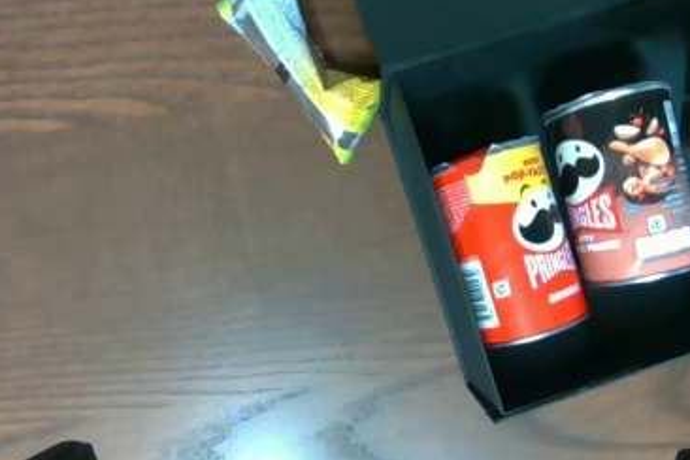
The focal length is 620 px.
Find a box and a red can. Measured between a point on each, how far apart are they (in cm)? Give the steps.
Box: at (526, 14), depth ≈ 31.1 cm
Red can: at (509, 238), depth ≈ 31.2 cm
Gap across the image ≈ 11.5 cm
Depth gap = 31.2 - 31.1 = 0.1 cm
Straight-line distance = √(gap across the image² + depth gap²) = √(11.5² + 0.1²) = 11.5 cm
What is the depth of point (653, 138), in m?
0.302
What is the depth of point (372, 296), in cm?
38.2
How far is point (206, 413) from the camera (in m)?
0.381
